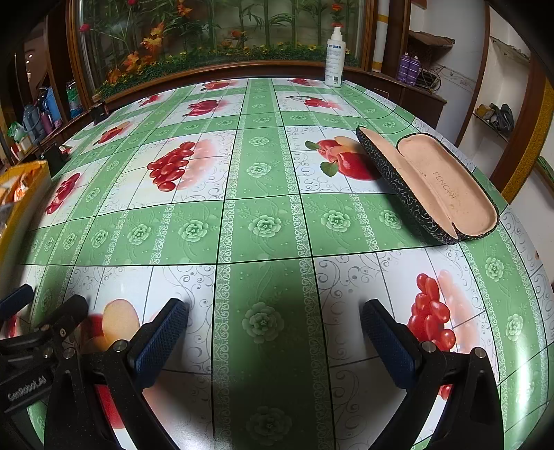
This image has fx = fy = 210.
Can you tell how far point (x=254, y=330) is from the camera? 4.2 inches.
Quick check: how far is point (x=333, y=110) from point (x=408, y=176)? 8.0 inches.
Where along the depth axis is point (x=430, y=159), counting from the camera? 7.5 inches.
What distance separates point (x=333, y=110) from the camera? 11.9 inches.
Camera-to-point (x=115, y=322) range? 4.1 inches.
